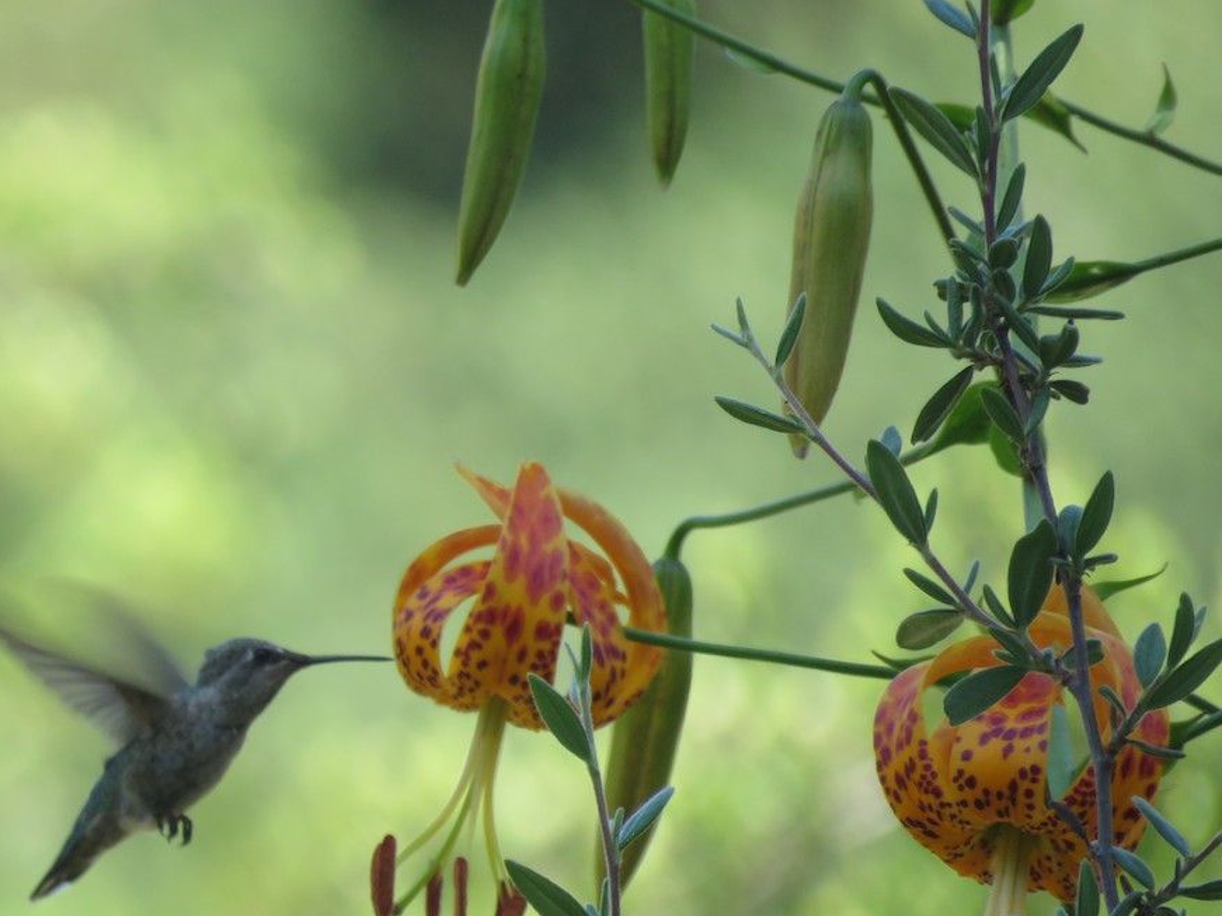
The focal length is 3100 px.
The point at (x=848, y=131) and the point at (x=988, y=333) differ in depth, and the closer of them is the point at (x=988, y=333).
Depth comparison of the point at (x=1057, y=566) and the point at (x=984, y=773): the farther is the point at (x=984, y=773).
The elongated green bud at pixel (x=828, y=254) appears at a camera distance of 61 cm.
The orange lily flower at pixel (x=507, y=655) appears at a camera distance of 64 cm.
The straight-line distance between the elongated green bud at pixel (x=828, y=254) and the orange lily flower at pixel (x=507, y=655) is 11 cm.
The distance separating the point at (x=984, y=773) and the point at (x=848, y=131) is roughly 13 cm.
